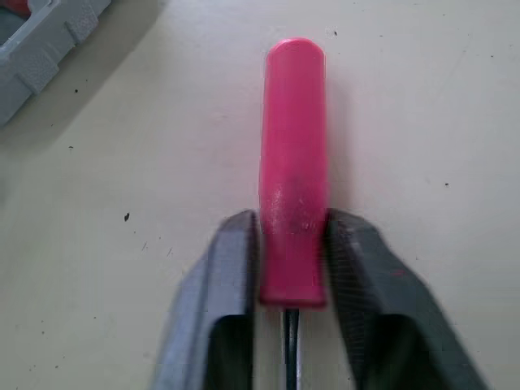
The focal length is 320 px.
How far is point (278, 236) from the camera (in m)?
0.088
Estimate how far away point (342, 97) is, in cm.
12.0
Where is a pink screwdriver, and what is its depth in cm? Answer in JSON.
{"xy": [293, 166], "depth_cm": 9.3}
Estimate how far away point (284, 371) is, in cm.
8.4
